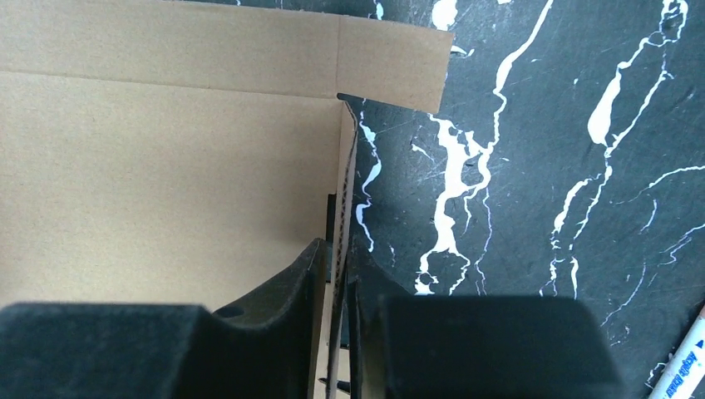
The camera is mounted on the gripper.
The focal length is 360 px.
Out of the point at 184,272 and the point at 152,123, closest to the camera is the point at 152,123.
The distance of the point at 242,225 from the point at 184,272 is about 42 millimetres.
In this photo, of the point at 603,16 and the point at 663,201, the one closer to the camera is the point at 603,16.
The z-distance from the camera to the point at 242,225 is 165 millimetres.
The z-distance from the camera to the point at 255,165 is 152 millimetres.
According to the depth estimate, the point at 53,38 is 132 millimetres from the camera.
